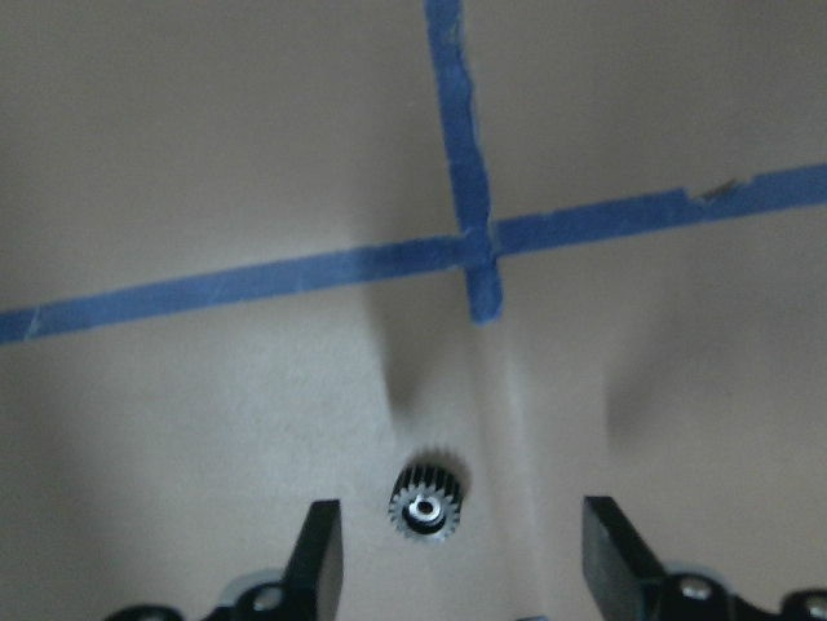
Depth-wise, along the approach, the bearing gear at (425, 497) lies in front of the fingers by 2.3 cm.
